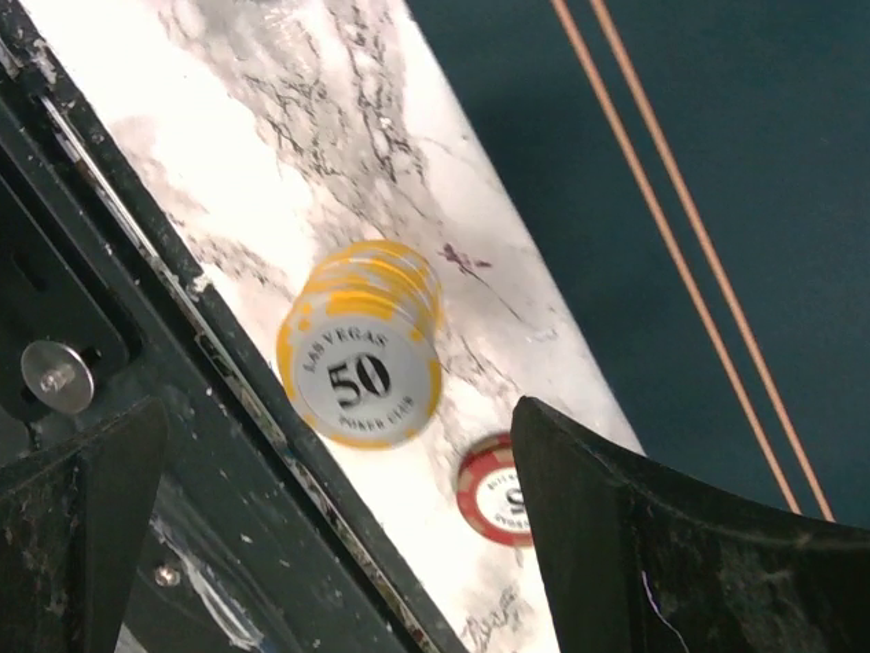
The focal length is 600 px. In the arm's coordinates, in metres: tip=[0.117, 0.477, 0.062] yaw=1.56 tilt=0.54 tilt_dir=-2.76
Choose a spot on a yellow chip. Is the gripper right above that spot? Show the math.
Yellow chip: at (359, 366)
Going straight down, the gripper lands at: (341, 409)
Error right in the picture ≈ 0.005 m
Error up in the picture ≈ 0.013 m
Picture right, in the arm's axes = (cos(yaw), sin(yaw)) = (cos(1.56), sin(1.56)) = (0.011, 1.000)
Picture up, in the arm's axes = (-sin(yaw), cos(yaw)) = (-1.000, 0.011)
Move = error right · picture right + error up · picture up = 0.005 · (0.011, 1.000) + 0.013 · (-1.000, 0.011) = (-0.013, 0.005) m
New position = tip + move = (0.117, 0.477) + (-0.013, 0.005) = (0.104, 0.482) m
Length of the move = √((-0.013)² + 0.005²) = 0.014 m
Lined up (within 0.02 m)? 0.014 < 0.02, so yes
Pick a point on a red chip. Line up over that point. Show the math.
Red chip: at (495, 488)
Going straight down, the gripper lands at: (341, 409)
Error right in the picture ≈ 0.040 m
Error up in the picture ≈ -0.048 m
Picture right, in the arm's axes = (cos(yaw), sin(yaw)) = (cos(1.56), sin(1.56)) = (0.011, 1.000)
Picture up, in the arm's axes = (-sin(yaw), cos(yaw)) = (-1.000, 0.011)
Move = error right · picture right + error up · picture up = 0.040 · (0.011, 1.000) + (-0.048) · (-1.000, 0.011) = (0.048, 0.039) m
New position = tip + move = (0.117, 0.477) + (0.048, 0.039) = (0.165, 0.516) m
Length of the move = √(0.048² + 0.039²) = 0.062 m
Lined up before the move (within 0.02 m)? 0.062 ≥ 0.02, so no
